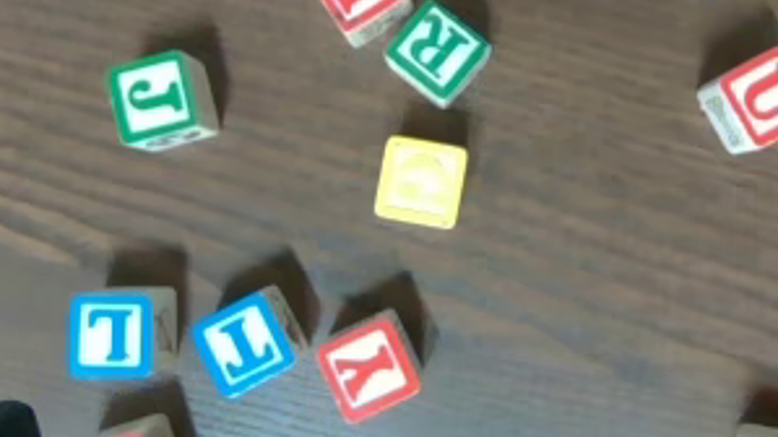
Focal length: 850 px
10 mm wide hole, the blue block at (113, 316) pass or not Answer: No.
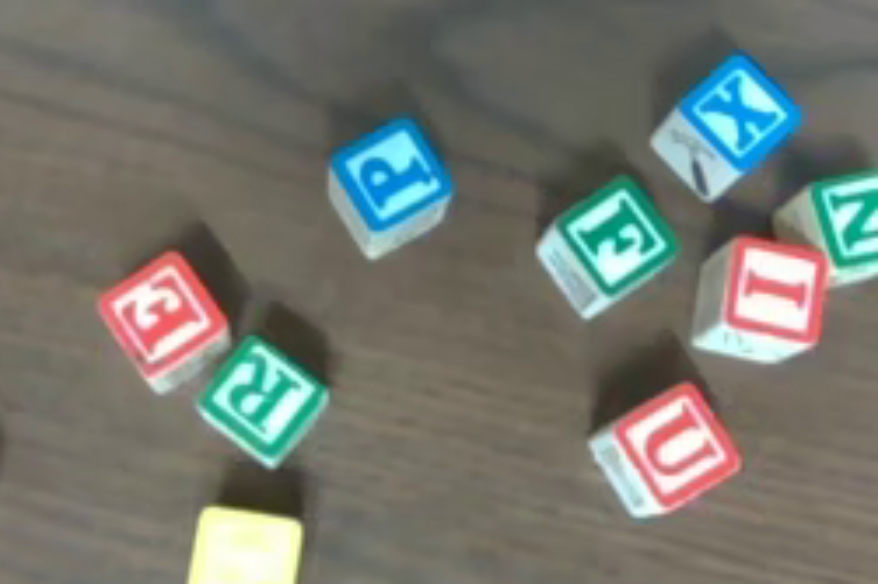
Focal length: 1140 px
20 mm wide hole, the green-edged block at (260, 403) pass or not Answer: No.
